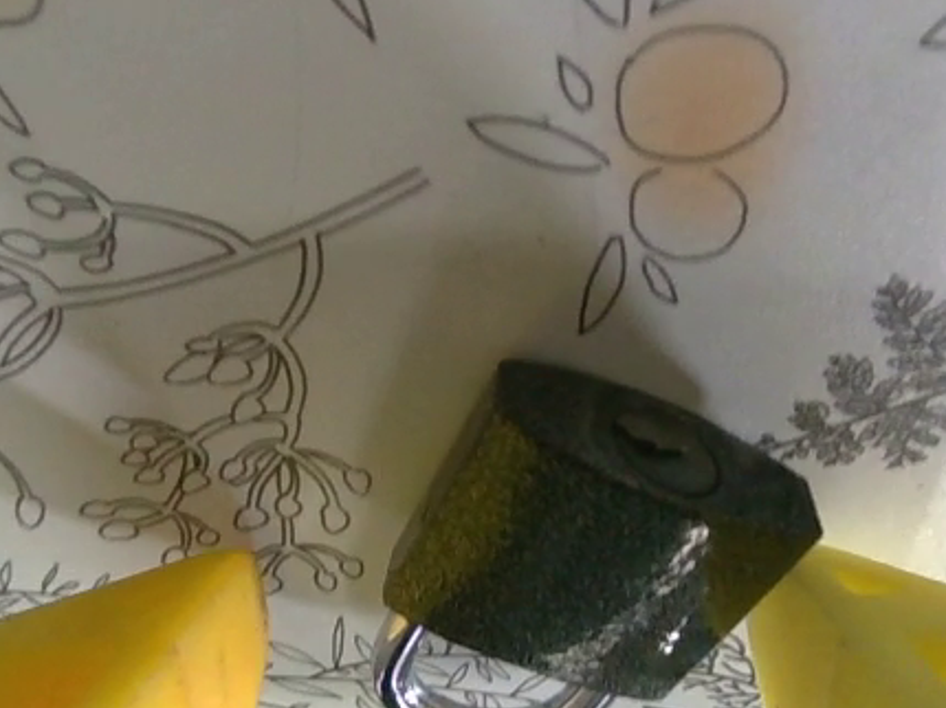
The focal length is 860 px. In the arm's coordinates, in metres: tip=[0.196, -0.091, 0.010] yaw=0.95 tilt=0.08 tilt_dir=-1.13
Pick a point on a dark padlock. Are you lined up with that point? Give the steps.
Dark padlock: at (595, 535)
Where the gripper would land: (508, 587)
Error right in the picture: about 0.007 m
Error up in the picture: about 0.022 m
Picture right, in the arm's axes = (cos(yaw), sin(yaw)) = (cos(0.95), sin(0.95)) = (0.582, 0.813)
Picture up, in the arm's axes = (-sin(yaw), cos(yaw)) = (-0.813, 0.582)
Move = error right * picture right + error up * picture up = 0.007 * (0.582, 0.813) + 0.022 * (-0.813, 0.582) = (-0.014, 0.018) m
New position = tip + move = (0.196, -0.091) + (-0.014, 0.018) = (0.182, -0.073) m
Length of the move = sqrt((-0.014)^2 + 0.018^2) = 0.023 m
Lined up (within 0.02 m)? 0.023 >= 0.02, so no
